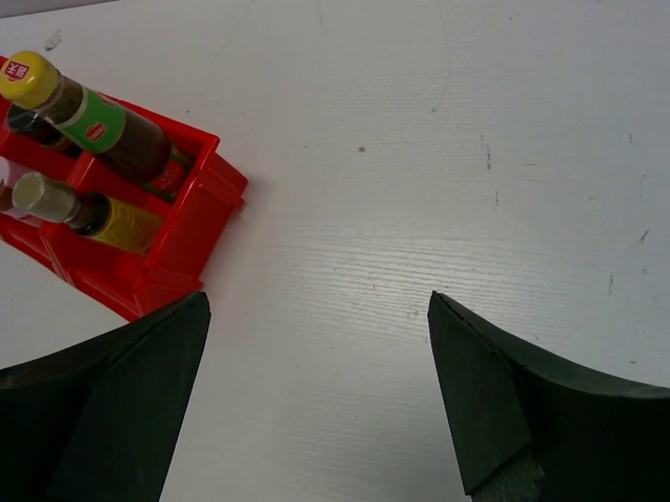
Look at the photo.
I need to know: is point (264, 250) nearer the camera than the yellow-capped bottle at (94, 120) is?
no
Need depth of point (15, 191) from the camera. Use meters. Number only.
0.272
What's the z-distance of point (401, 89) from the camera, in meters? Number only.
0.384
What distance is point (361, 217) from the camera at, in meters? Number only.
0.366
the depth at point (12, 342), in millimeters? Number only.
444
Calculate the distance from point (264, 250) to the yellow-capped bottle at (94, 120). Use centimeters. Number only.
17.0
